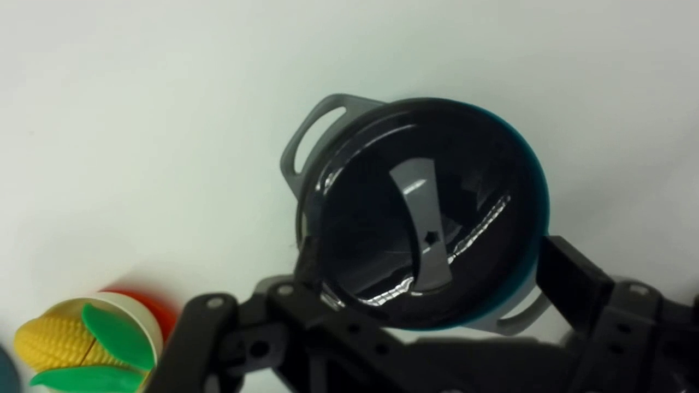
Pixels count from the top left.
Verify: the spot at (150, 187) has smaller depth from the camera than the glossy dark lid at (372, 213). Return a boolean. false
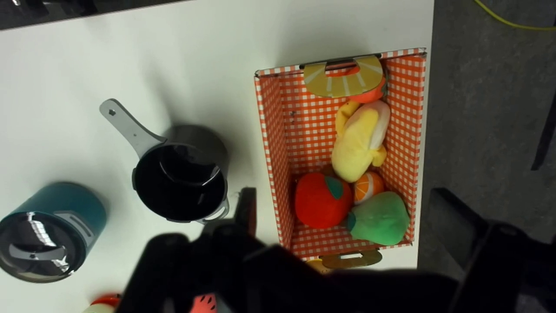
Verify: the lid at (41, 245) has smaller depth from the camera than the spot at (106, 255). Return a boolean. true
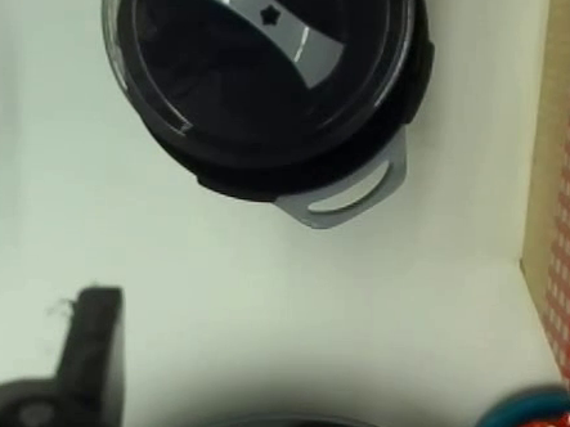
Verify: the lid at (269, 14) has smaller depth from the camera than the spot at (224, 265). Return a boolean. true
